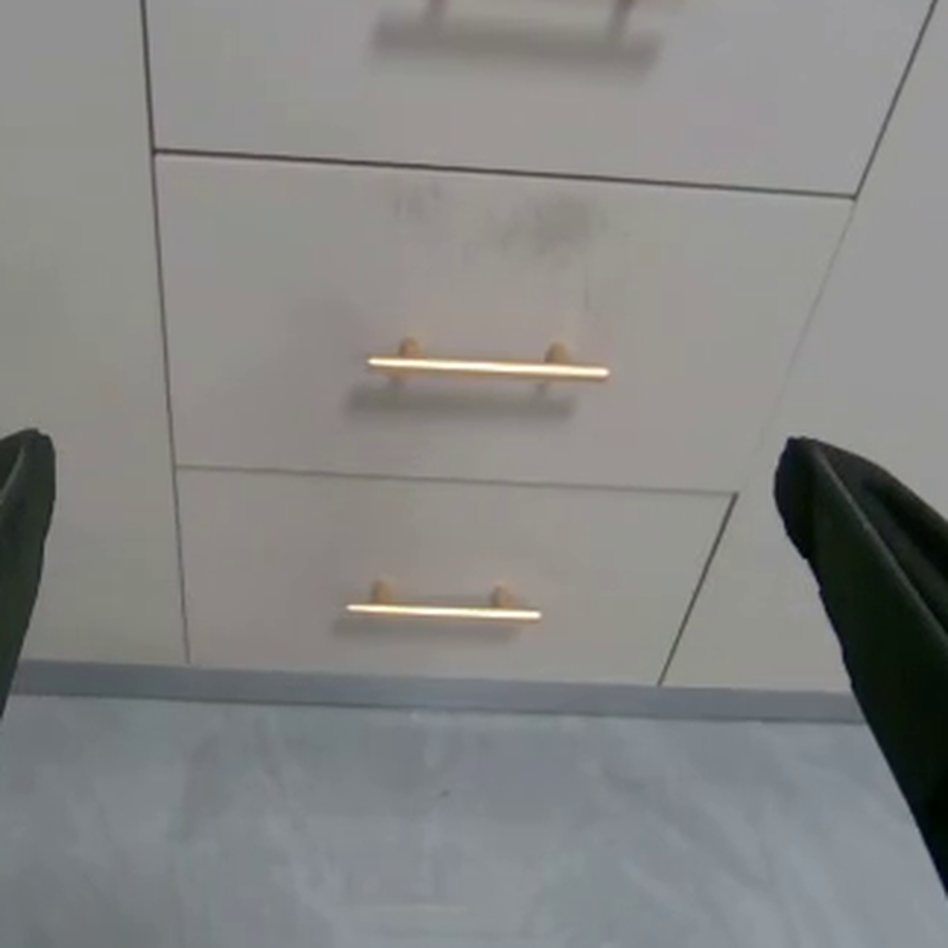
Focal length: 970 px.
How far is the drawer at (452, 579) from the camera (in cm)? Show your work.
Actual span: about 41.3 cm
Endpoints: (187, 567), (692, 591)
Span in pixels = sqrt((692 - 187)^2 + (591 - 567)^2) = 506 px
Depth = focal length * actual span / span in pixels = 970 * 41.3 / 506 = 79.2 cm
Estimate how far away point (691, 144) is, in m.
0.550
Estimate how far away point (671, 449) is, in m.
0.694
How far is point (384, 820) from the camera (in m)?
0.780
